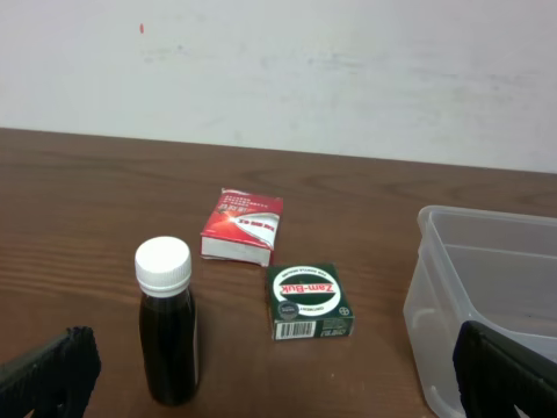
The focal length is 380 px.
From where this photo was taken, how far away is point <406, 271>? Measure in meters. 0.384 m
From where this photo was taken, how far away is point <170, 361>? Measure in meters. 0.219 m
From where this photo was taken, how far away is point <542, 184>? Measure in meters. 0.593 m
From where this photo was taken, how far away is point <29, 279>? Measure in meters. 0.327 m
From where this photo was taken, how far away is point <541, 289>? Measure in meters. 0.321 m
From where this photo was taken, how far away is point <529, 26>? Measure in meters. 0.515 m
